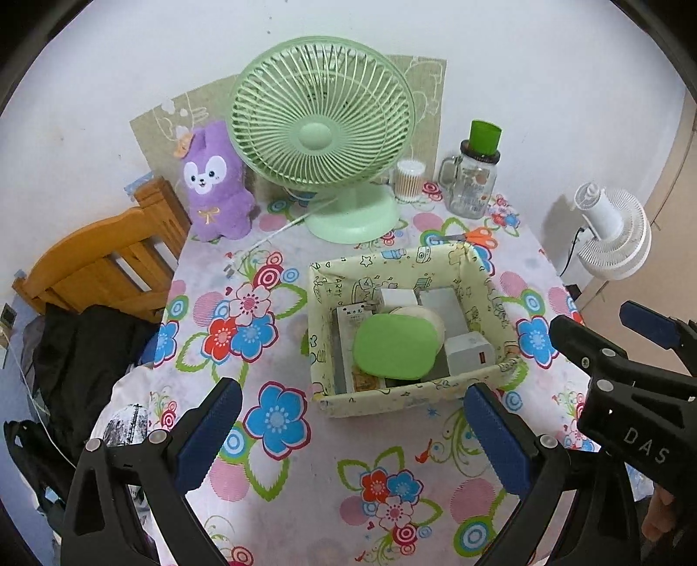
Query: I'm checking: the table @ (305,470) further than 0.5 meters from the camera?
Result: Nope
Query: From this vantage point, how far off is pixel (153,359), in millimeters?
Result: 644 millimeters
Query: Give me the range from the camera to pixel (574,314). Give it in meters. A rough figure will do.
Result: 0.34 meters
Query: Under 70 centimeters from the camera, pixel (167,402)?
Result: Yep
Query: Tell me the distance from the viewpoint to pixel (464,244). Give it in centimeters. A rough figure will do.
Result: 30 centimeters
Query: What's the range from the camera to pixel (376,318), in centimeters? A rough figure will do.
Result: 31 centimeters
